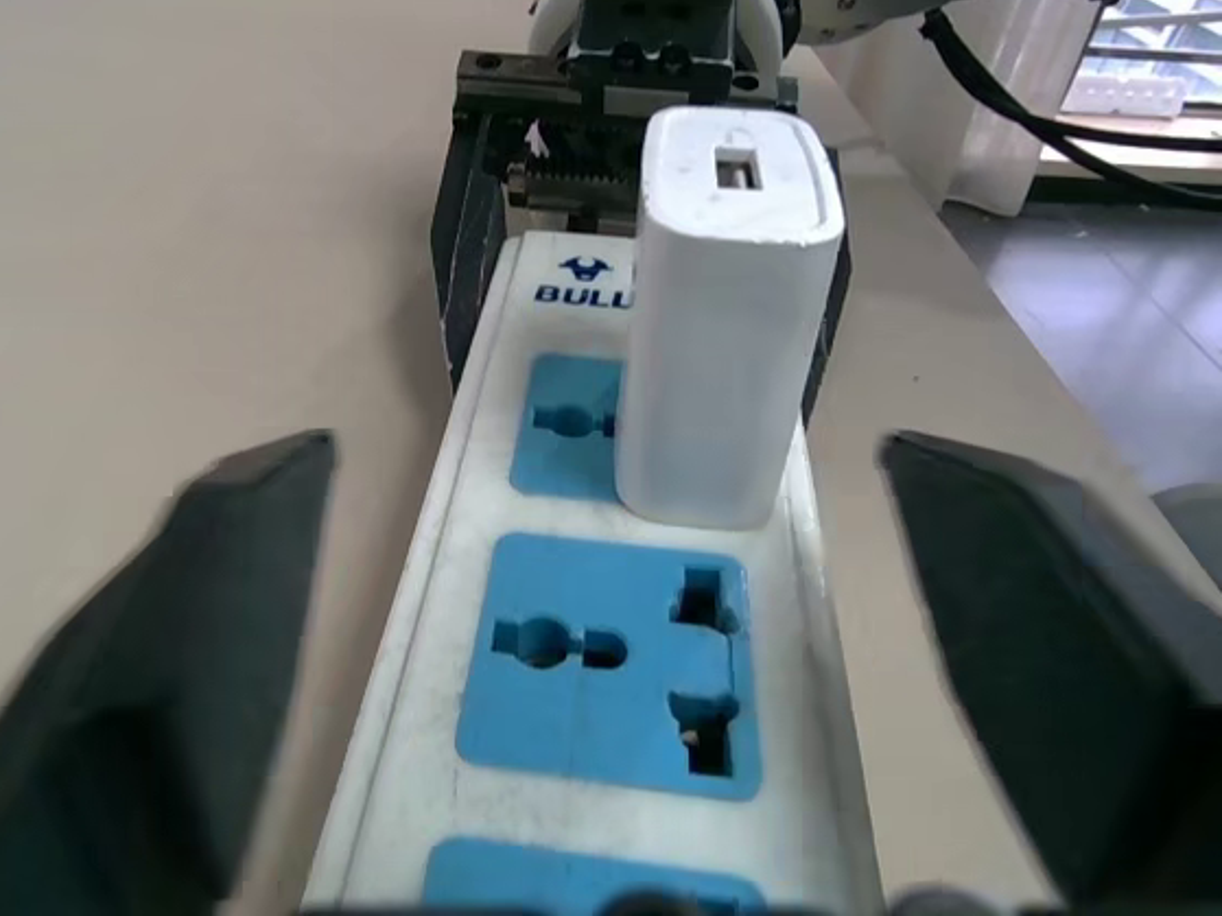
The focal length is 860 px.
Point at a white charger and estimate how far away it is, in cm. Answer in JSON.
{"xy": [731, 326], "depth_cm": 10.5}
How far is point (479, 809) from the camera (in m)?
0.092
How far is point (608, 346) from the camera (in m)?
0.154
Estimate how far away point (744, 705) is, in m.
0.100
